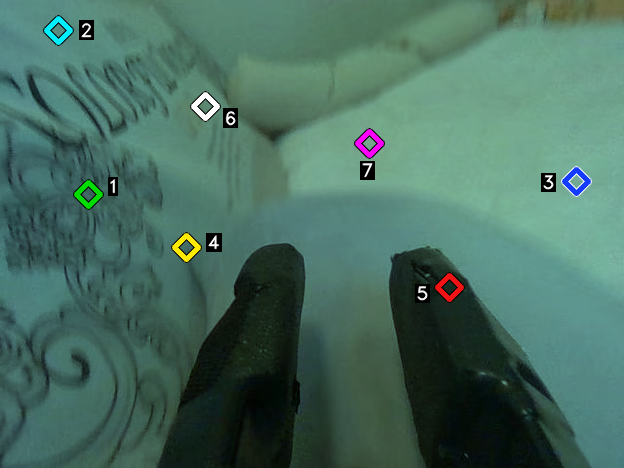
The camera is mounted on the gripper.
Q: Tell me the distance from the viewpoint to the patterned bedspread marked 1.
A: 22.3 centimeters
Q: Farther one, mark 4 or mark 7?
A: Mark 7
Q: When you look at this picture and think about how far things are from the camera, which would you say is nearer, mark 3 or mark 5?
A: Mark 5
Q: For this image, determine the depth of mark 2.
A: 32.9 centimeters
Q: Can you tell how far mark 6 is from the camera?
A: 64.3 centimeters
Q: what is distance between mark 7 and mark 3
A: 38.6 centimeters
